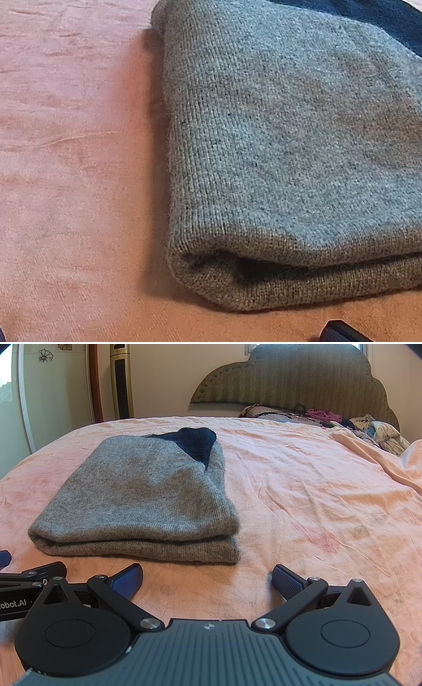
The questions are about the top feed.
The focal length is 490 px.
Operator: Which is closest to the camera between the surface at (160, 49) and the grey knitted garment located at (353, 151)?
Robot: grey knitted garment located at (353, 151)
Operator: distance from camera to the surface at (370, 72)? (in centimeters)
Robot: 23.7
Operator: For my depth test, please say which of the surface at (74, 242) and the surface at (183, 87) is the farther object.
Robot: surface at (183, 87)
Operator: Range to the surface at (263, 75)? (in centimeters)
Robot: 21.3
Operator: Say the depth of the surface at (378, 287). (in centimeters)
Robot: 15.8
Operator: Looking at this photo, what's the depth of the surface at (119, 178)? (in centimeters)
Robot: 20.5
